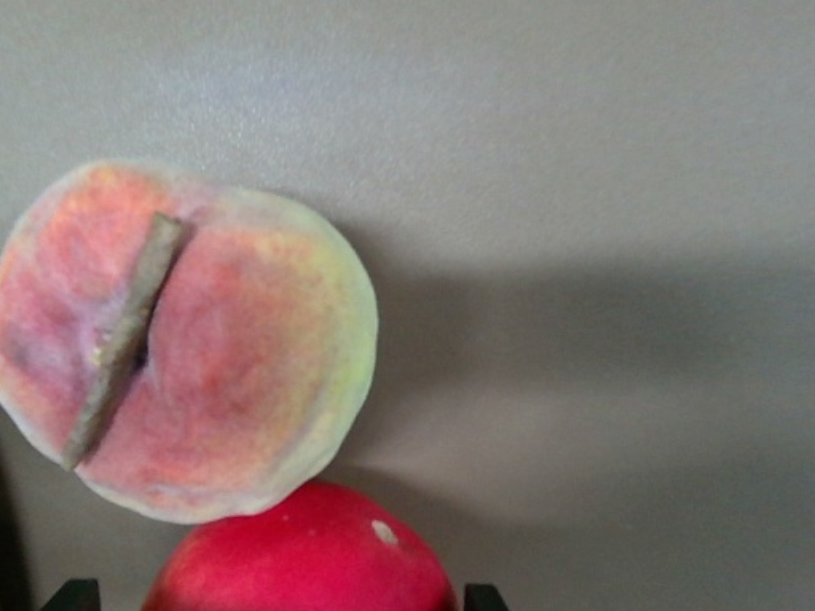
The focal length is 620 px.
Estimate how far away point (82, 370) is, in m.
0.12
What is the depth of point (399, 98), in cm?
15.4
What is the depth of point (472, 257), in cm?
15.8
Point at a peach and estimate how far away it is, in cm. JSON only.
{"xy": [181, 323], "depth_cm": 11.3}
